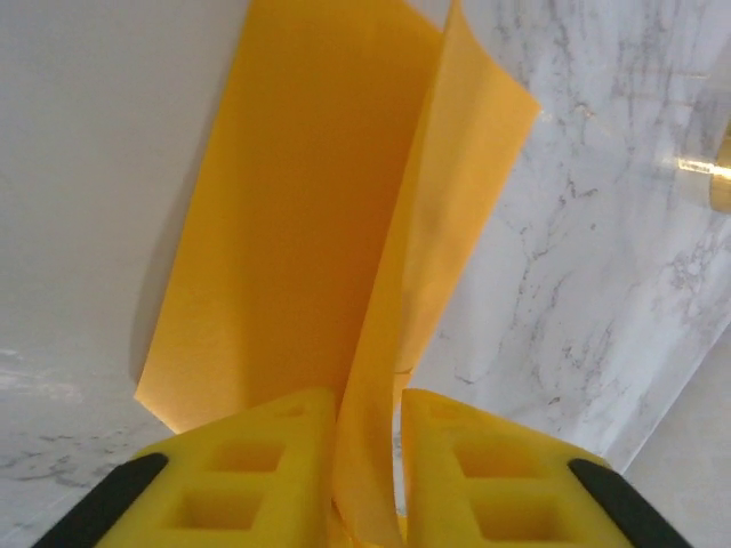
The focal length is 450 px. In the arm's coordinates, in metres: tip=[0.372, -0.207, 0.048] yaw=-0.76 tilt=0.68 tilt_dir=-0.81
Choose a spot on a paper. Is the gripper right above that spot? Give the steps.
Paper: pixel (308, 230)
Where the gripper would land: (283, 326)
Offset right in the picture ≈ 0.009 m
Offset up in the picture ≈ 0.025 m
Picture right, in the arm's axes = (cos(yaw), sin(yaw)) = (cos(-0.76), sin(-0.76)) = (0.725, -0.689)
Picture up, in the arm's axes = (-sin(yaw), cos(yaw)) = (0.689, 0.725)
Move = offset right · picture right + offset up · picture up = 0.009 · (0.725, -0.689) + 0.025 · (0.689, 0.725) = (0.024, 0.012) m
Target = tip + move = (0.372, -0.207) + (0.024, 0.012) = (0.396, -0.195) m
Length of the move = √(0.024² + 0.012²) = 0.027 m
Lined up (within 0.02 m)? 0.027 ≥ 0.02, so no
